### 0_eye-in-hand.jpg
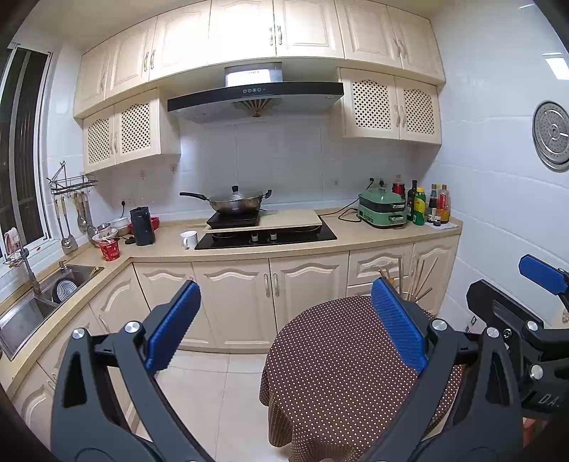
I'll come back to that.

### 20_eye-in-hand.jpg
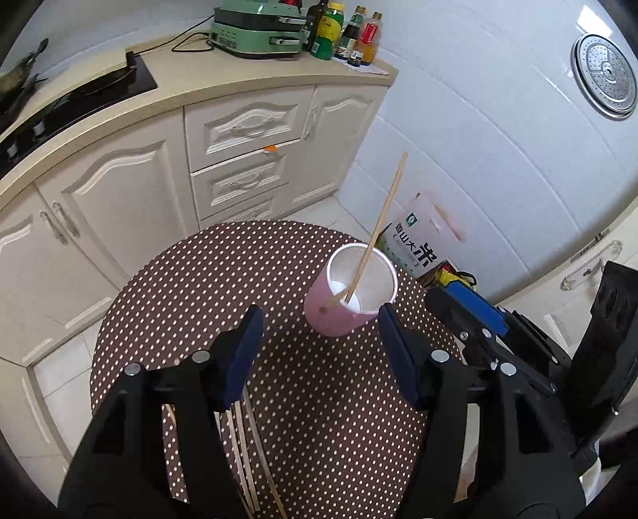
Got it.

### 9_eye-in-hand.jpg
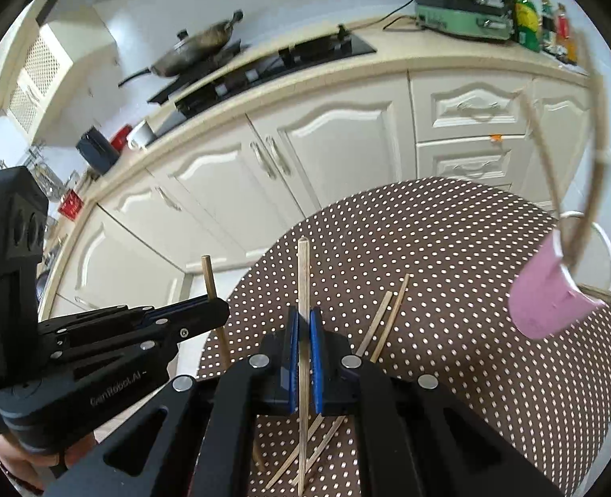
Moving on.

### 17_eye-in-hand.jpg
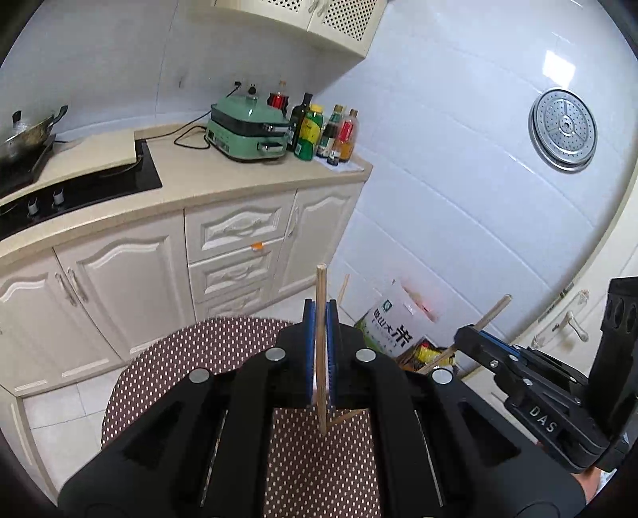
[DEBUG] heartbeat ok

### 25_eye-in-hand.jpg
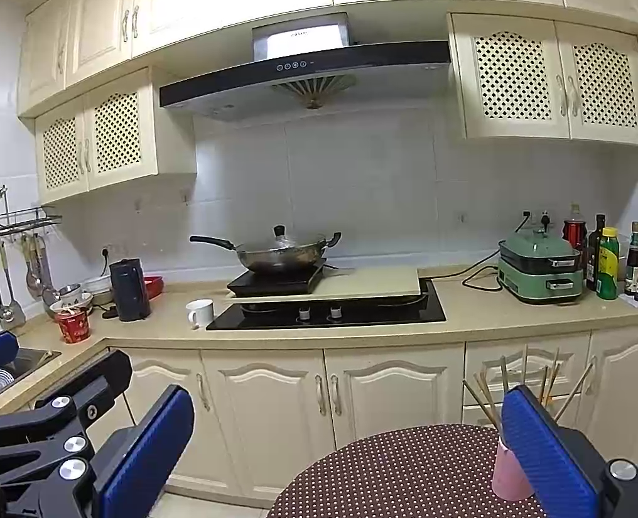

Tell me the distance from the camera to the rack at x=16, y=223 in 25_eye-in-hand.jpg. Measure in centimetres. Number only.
133.3
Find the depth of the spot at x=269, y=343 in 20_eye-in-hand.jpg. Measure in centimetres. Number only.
28.5
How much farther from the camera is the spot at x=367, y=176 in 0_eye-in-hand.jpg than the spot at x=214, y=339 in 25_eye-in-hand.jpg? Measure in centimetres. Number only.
38.1
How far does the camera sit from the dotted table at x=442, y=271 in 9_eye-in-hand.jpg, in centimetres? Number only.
23.4
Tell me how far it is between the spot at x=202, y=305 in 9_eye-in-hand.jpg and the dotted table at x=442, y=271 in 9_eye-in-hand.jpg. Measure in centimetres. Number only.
23.1
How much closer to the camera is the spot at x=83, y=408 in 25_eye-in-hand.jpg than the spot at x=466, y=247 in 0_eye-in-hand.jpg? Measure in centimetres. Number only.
91.7
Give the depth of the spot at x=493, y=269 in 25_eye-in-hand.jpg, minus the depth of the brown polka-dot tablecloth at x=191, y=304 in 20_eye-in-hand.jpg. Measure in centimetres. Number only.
117.8
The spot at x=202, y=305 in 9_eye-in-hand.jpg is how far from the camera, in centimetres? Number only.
13.6
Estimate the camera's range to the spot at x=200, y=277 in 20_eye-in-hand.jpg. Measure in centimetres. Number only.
30.2
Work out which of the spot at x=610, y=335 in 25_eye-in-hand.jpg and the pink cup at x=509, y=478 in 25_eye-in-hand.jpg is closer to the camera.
pink cup at x=509, y=478 in 25_eye-in-hand.jpg
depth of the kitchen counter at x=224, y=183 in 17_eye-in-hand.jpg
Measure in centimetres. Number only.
65.2
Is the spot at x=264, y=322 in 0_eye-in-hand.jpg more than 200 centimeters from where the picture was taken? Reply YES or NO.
NO
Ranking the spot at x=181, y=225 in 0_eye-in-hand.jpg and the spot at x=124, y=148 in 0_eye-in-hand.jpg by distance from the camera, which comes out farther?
spot at x=181, y=225 in 0_eye-in-hand.jpg
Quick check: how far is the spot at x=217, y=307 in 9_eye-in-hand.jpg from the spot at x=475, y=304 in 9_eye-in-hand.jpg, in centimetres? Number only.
23.4
